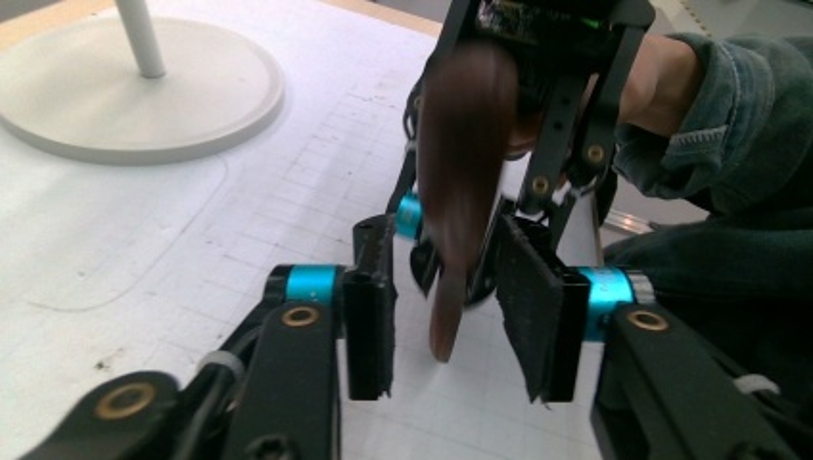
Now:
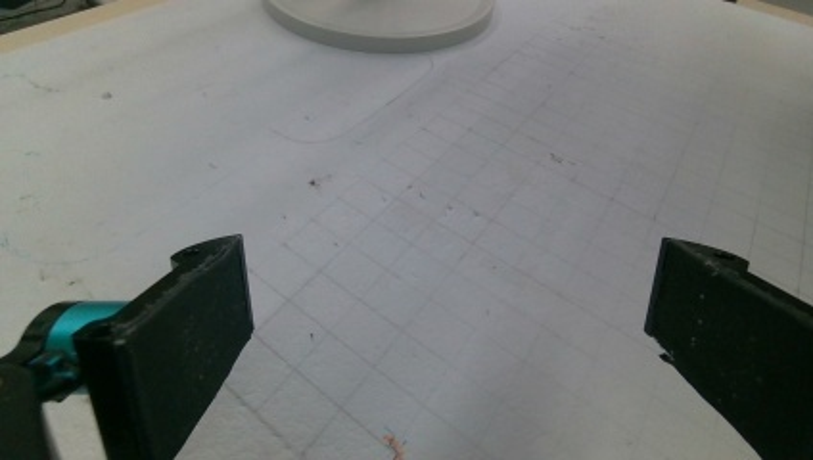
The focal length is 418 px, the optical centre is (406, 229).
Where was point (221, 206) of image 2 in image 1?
out of view
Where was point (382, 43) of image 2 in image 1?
[164, 154]
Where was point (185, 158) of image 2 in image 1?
out of view
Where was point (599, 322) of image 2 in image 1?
[421, 435]
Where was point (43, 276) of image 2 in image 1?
out of view
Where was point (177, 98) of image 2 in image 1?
out of view
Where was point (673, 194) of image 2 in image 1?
hidden
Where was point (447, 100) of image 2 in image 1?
[248, 213]
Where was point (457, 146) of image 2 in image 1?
[265, 270]
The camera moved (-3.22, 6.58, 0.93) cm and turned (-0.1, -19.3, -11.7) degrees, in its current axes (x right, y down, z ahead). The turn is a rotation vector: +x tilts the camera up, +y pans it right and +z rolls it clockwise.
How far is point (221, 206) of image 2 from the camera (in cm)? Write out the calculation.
In image 1: out of view, so can't triangulate
Depth by eye ≈ 21.0 cm
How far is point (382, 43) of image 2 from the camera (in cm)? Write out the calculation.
In image 1: (164, 154)
Lens distortion: small
Corrected for the turn = (164, 154) rotated by (0.1, 19.3, 11.7) degrees = (343, 133)
Shift in y = 133 - 43 = 90 px
Pixels from centre = 133 - 229 = -96 px
Depth = (focal length · move down - pixels from centre · move ahead) / shift = (418 · 6.58 - (-96) · 0.93) / 90 = (2750.44 - (-89.28)) / 90 = 2839.72 / 90 = 31.6 cm
